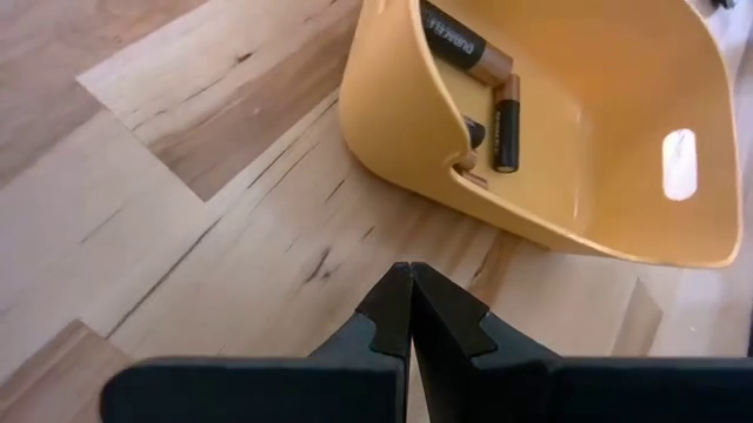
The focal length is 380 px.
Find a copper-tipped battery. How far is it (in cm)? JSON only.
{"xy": [506, 154], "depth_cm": 15.8}
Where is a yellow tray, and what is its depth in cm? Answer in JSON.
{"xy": [620, 65], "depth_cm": 17.4}
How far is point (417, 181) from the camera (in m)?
0.114
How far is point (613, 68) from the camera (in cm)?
17.7
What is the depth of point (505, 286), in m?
0.162
